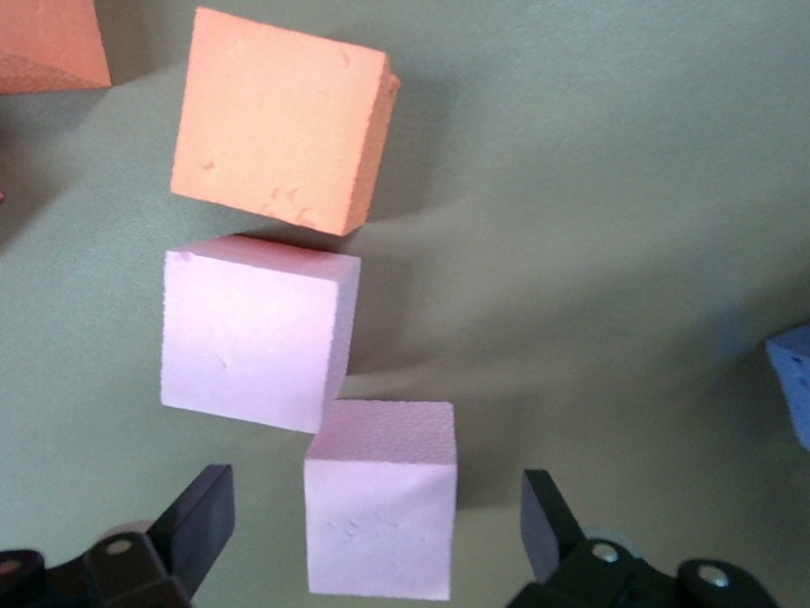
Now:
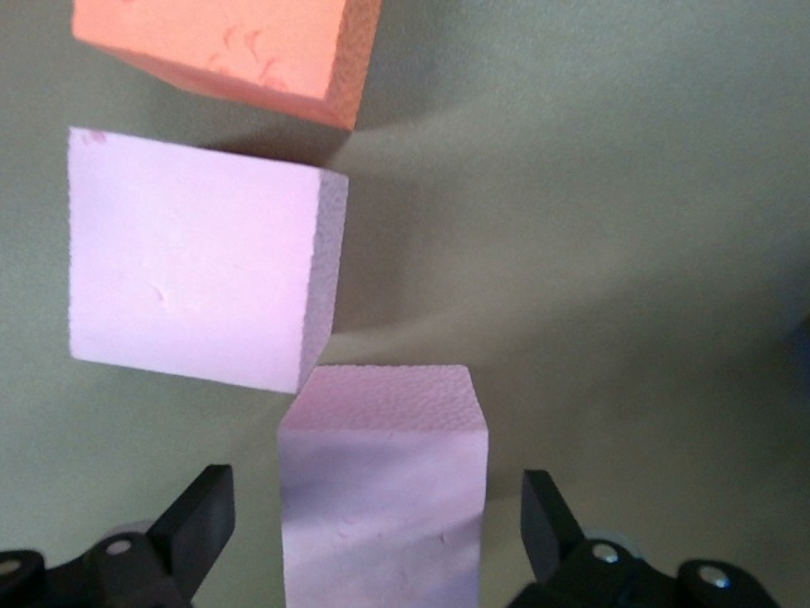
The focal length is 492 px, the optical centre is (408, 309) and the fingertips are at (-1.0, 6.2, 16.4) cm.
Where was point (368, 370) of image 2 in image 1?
[374, 405]
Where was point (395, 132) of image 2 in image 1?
[397, 223]
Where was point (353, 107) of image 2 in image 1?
[364, 210]
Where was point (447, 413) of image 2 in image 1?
[429, 448]
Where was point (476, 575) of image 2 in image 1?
[448, 567]
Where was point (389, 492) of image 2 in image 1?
[384, 506]
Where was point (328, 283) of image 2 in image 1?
[343, 346]
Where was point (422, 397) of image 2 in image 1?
[413, 432]
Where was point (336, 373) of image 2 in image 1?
[349, 407]
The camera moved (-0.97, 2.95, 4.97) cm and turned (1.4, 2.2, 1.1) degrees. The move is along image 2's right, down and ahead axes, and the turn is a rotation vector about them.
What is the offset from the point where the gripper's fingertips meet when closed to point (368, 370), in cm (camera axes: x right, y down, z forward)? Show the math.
In image 1: (374, 405)
Lens distortion: small
Corrected for the turn = (374, 405) rotated by (-1.4, -2.2, -1.1) degrees = (357, 419)
Disparity in y = 419 - 370 = 49 px
Pixels from centre = 419 - 309 = 110 px
Depth = (focal length × move down - pixels from centre × move ahead) / disparity = (492 × 2.95 - 110 × 4.97) / 49 = (1451.4 - 546.7) / 49 = 904.7 / 49 = 18.5 cm
Right of the camera = (x - centre x) × depth / focal length = (368 - 408) × 18.5 / 492 = -1.5 cm
Down from the camera = (y - centre y) × depth / focal length = (370 - 309) × 18.5 / 492 = 2.3 cm
Offset = (right, down, depth) - fingertips = (-1.5, 2.3, 18.5) - (-1.0, 6.2, 16.4) = (-0.5, -3.9, 2.1) cm
Would the fingertips close on that exact spot? no
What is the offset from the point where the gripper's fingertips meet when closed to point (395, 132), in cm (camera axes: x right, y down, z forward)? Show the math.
In image 1: (397, 223)
Lens distortion: small
Corrected for the turn = (397, 223) rotated by (-1.4, -2.2, -1.1) degrees = (377, 236)
Disparity in y = 236 - 132 = 104 px
Pixels from centre = 236 - 309 = -73 px
Depth = (focal length × move down - pixels from centre × move ahead) / disparity = (492 × 2.95 - (-73) × 4.97) / 104 = (1451.4 - (-362.81)) / 104 = 1814.21 / 104 = 17.4 cm
Right of the camera = (x - centre x) × depth / focal length = (395 - 408) × 17.4 / 492 = -0.5 cm
Down from the camera = (y - centre y) × depth / focal length = (132 - 309) × 17.4 / 492 = -6.3 cm
Offset = (right, down, depth) - fingertips = (-0.5, -6.3, 17.4) - (-1.0, 6.2, 16.4) = (0.5, -12.5, 1.0) cm
Would the fingertips close on that exact spot? no
